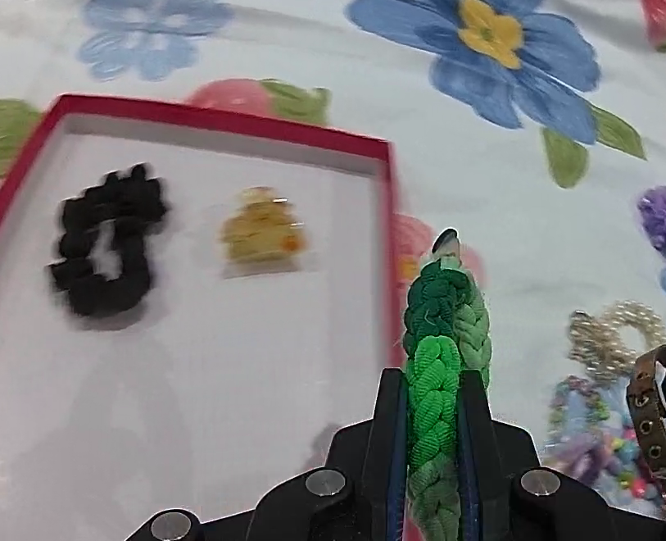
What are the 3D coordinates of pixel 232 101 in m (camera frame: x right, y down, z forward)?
(-0.068, -0.108, 0.311)

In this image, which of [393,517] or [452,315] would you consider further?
[452,315]

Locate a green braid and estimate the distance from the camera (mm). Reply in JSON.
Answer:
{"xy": [445, 366], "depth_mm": 108}

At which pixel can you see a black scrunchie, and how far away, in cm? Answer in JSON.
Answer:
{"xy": [106, 243], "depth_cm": 23.4}

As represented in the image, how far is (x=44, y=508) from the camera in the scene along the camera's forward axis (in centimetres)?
16.8

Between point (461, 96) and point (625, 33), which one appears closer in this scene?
point (461, 96)

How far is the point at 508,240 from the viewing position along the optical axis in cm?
31.2

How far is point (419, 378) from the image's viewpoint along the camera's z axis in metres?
0.11

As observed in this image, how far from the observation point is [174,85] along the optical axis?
0.31 metres

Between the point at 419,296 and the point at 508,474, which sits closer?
the point at 508,474

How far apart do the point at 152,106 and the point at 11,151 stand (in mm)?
94

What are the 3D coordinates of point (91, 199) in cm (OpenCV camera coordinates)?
(-12.7, -3.5, 23.9)

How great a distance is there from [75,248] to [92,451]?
94 millimetres

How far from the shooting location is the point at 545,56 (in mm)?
457

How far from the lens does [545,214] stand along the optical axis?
13.19 inches

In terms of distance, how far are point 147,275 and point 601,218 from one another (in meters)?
0.33

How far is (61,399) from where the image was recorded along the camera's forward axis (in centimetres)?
19.7

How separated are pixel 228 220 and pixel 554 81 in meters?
0.37

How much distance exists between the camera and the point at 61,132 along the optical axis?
0.895 ft

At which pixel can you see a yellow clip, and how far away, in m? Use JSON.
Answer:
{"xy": [260, 233], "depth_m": 0.249}
